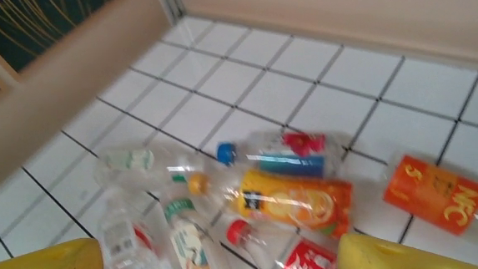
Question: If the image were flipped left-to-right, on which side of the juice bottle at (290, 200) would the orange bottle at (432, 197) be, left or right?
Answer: left

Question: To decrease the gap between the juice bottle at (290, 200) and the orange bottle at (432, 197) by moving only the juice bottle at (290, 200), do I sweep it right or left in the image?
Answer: right

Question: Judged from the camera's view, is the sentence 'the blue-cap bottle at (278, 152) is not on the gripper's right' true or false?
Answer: false

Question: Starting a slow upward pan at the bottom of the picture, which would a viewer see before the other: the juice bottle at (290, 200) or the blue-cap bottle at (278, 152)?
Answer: the juice bottle

